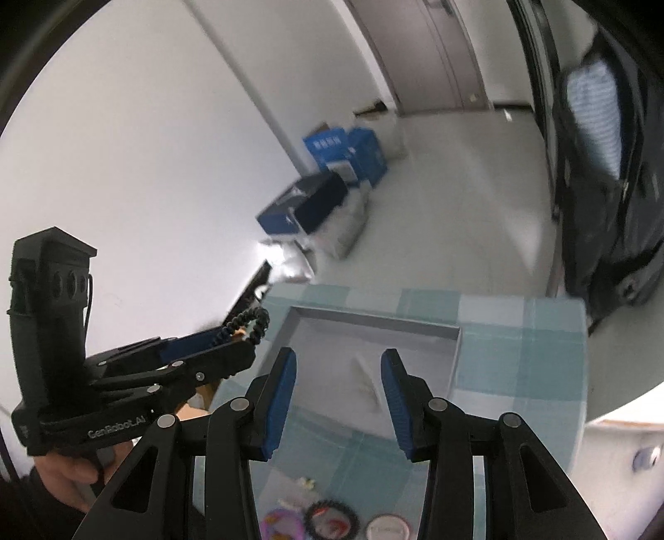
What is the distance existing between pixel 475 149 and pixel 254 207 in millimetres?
1258

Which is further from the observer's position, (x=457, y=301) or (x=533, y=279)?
(x=533, y=279)

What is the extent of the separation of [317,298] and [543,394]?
0.30 m

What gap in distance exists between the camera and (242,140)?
0.95 meters

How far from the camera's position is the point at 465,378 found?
0.695 ft

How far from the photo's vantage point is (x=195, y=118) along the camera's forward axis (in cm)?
74.4

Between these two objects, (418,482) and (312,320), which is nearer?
(418,482)

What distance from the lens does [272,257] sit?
3.570 ft

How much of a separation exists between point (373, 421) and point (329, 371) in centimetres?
7.8

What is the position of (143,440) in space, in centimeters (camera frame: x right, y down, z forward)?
(-5.9, 4.6, 4.9)

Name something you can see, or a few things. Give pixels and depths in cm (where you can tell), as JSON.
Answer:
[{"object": "box", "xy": [373, 322], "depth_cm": 23.5}, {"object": "coil band", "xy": [253, 322]}]

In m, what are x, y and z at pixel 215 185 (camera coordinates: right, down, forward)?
(-0.510, -0.425, 0.907)

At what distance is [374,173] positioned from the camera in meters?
1.28

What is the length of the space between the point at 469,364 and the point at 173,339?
258 mm

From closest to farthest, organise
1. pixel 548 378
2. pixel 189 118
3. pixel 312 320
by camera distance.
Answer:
pixel 548 378, pixel 312 320, pixel 189 118

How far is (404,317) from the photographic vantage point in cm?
28.1

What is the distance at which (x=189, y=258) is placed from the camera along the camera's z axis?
0.88 m

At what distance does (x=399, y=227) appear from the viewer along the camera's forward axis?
3.394 feet
